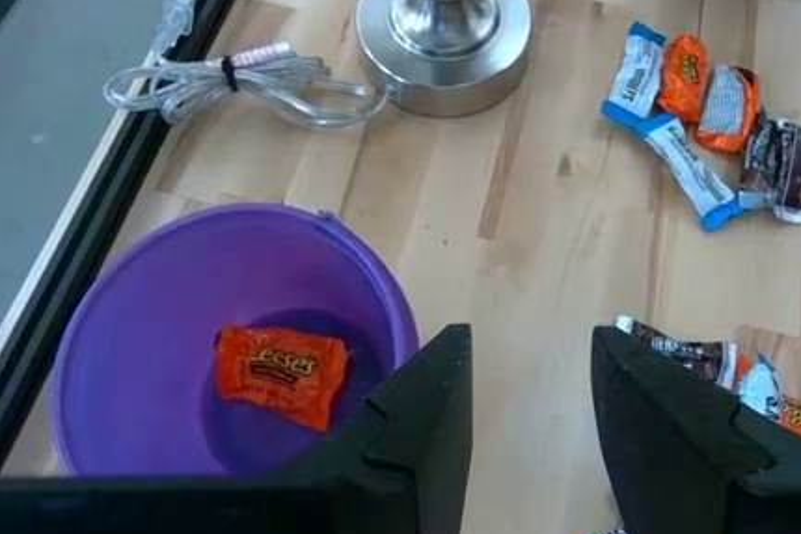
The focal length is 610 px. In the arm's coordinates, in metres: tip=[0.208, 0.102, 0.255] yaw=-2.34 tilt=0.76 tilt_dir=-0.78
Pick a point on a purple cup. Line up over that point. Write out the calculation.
Purple cup: at (140, 352)
Going straight down, the gripper lands at: (495, 458)
Error right in the image ≈ -0.178 m
Error up in the image ≈ 0.042 m
Image right, in the arm's axes = (cos(yaw), sin(yaw)) = (cos(-2.34), sin(-2.34)) = (-0.696, -0.718)
Image up, in the arm's axes = (-sin(yaw), cos(yaw)) = (0.718, -0.696)
Move = error right × image right + error up × image up = -0.178 × (-0.696, -0.718) + 0.042 × (0.718, -0.696) = (0.154, 0.099) m
Goal = tip + move = (0.208, 0.102) + (0.154, 0.099) = (0.362, 0.201) m
Distance to move = √(0.154² + 0.099²) = 0.183 m
Lined up before the move (within 0.02 m)? 0.183 ≥ 0.02, so no
